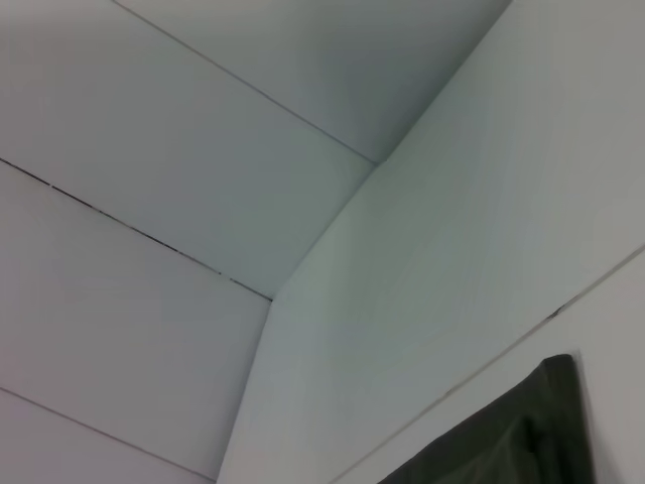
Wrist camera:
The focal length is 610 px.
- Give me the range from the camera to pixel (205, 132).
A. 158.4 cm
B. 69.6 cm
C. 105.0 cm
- C.
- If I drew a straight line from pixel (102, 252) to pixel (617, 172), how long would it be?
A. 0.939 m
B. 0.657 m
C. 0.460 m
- A.
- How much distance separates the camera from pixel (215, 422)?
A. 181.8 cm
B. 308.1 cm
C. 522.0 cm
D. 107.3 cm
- D.
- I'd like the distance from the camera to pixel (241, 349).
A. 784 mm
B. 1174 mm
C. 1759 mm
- B.
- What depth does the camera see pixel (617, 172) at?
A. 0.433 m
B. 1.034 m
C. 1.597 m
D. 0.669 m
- A.
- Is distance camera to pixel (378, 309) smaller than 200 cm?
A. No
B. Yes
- B.
